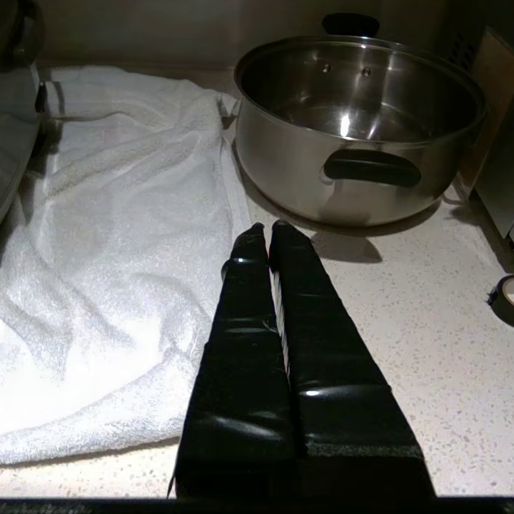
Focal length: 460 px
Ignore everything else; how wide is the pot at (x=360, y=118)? around 8.9 in
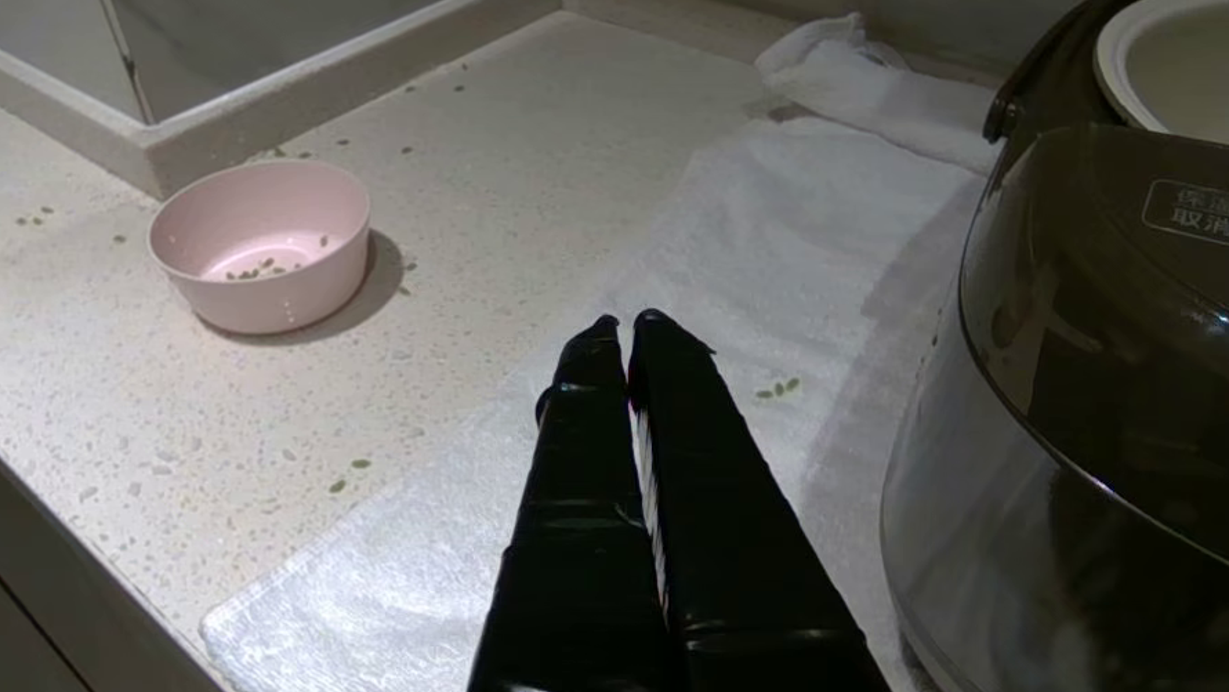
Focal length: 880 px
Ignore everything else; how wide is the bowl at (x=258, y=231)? around 4.7 in
